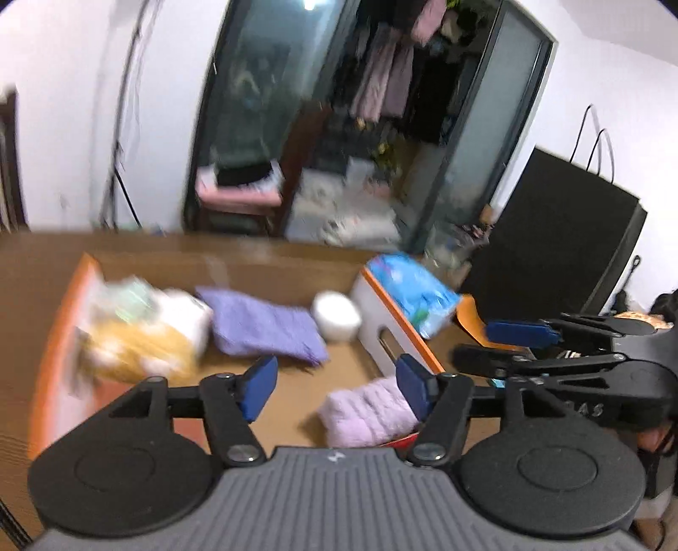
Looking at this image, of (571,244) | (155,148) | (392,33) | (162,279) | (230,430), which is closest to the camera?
(230,430)

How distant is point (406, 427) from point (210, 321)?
204 mm

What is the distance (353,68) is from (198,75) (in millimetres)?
1901

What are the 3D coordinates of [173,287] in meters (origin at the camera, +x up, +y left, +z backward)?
(-0.004, 0.177, -0.307)

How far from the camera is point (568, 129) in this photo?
6.406ft

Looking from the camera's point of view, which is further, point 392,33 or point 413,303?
point 392,33

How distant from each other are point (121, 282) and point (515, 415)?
1.132 ft

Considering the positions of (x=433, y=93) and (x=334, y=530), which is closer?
(x=334, y=530)

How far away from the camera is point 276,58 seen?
4.609ft

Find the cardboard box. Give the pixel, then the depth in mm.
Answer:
[296,263], 366 mm

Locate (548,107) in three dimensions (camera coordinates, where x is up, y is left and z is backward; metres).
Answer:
(1.462, -1.746, -1.887)

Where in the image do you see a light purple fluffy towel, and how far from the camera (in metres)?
(367, 412), 0.255 metres

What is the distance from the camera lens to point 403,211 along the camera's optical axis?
10.500 ft

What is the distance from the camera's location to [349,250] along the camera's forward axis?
579mm

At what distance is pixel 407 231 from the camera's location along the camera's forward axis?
2.713 meters

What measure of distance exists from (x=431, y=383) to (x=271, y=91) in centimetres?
186.2

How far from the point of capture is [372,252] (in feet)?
1.979

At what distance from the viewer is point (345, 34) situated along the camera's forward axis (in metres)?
1.384

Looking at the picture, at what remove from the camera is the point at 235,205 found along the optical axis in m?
1.358
